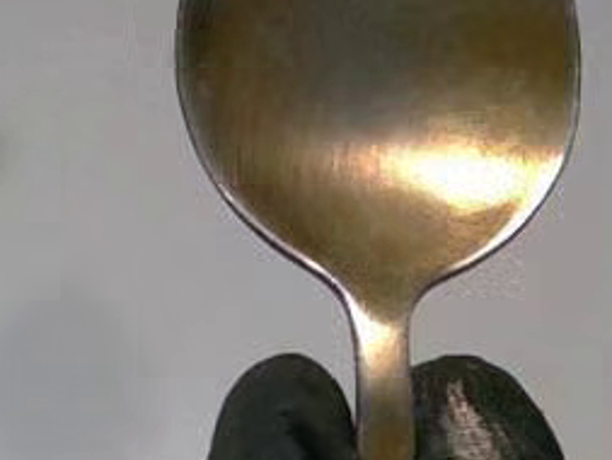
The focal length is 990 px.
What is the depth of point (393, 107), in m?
0.113
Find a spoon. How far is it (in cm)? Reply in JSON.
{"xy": [376, 52], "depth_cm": 11.3}
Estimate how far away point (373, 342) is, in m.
0.108
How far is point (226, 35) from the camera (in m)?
0.113
